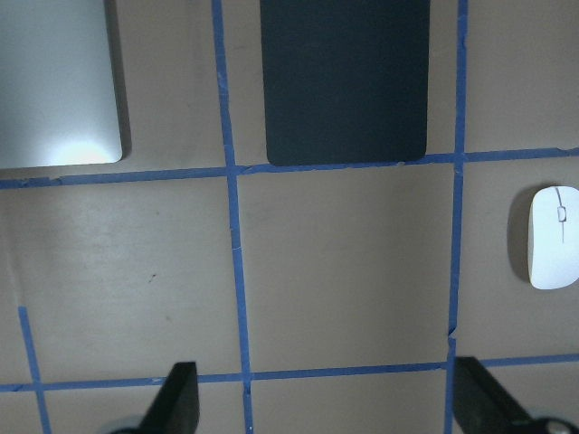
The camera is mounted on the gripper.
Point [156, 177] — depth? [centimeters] 44.1
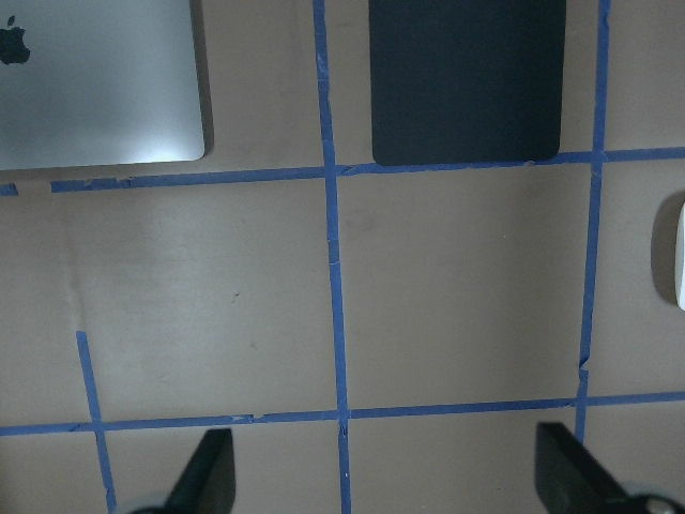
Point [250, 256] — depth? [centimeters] 46.0
